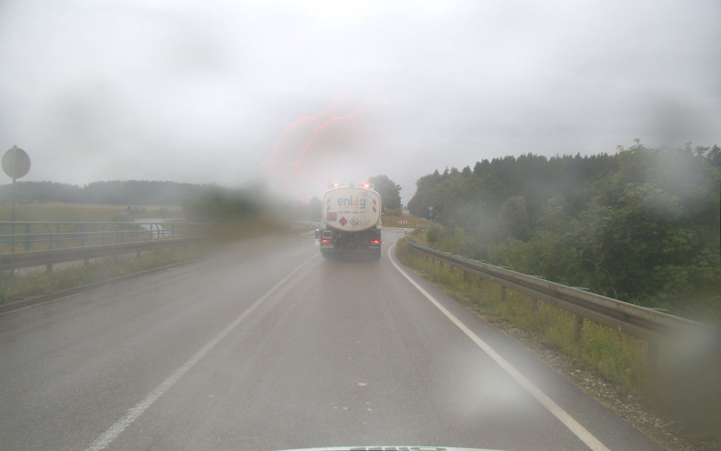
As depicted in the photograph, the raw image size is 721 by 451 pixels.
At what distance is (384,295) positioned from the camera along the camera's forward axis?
23.8 metres

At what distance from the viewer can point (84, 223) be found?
77.1ft

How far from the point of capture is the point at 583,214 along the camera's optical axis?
1626cm

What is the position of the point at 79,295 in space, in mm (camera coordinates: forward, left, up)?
(12617, 5984, -1454)

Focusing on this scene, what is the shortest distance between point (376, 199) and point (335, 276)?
3333 millimetres

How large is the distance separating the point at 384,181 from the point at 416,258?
10.5 ft

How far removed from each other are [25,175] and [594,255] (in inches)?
525

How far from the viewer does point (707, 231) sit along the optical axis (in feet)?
47.1

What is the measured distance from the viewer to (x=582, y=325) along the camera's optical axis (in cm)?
815

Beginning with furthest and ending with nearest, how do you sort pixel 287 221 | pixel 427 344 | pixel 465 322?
pixel 287 221
pixel 465 322
pixel 427 344

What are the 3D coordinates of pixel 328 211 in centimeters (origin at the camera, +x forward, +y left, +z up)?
(2406, 152, 41)

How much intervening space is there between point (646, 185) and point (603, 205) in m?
1.85

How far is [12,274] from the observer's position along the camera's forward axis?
10.4m

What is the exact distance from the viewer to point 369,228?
78.6 ft

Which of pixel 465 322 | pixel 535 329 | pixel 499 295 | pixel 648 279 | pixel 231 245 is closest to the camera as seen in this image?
pixel 535 329

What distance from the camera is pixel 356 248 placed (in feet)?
78.8

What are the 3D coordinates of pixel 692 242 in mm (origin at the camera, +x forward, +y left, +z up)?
(14450, -7770, -479)

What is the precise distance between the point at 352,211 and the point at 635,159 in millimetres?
11276

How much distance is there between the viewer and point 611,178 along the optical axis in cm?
1606

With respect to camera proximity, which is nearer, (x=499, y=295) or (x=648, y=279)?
(x=499, y=295)

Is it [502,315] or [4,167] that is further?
[4,167]

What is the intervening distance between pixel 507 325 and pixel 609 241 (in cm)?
675
